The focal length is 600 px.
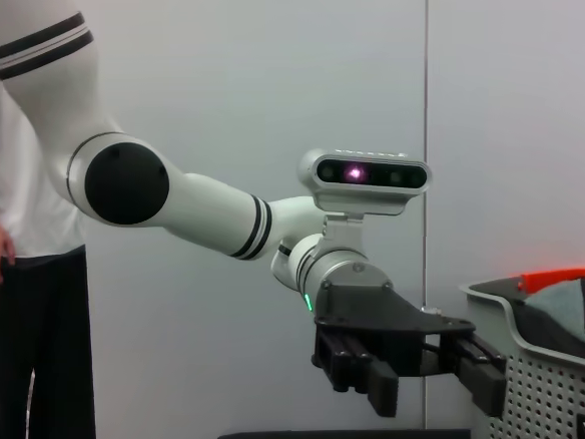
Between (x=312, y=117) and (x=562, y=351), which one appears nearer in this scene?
(x=562, y=351)

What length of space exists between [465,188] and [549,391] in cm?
26.5

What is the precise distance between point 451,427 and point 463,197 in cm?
27.9

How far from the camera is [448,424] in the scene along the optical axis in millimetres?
739

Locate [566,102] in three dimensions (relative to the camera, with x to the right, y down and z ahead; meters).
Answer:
(0.312, -0.133, 0.695)

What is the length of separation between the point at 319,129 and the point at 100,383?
0.40 m

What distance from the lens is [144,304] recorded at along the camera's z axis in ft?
2.38

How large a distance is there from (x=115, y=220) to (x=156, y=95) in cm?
36.7

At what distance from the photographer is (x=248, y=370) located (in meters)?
0.73

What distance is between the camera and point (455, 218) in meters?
0.71

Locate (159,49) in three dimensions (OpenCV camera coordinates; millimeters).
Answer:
(-151, -193, 696)

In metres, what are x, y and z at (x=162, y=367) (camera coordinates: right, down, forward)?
(-0.155, 0.177, 0.732)

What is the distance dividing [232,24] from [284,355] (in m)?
0.39

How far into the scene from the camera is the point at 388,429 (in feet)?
2.40

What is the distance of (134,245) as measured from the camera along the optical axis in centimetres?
72.0

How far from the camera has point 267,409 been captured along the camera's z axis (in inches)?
28.95

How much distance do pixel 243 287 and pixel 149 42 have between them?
30.1 centimetres

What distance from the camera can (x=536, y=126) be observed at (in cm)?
69.9

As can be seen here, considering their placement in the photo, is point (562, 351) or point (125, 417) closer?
point (562, 351)

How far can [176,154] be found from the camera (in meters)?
0.71

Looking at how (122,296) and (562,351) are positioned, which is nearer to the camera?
(562,351)
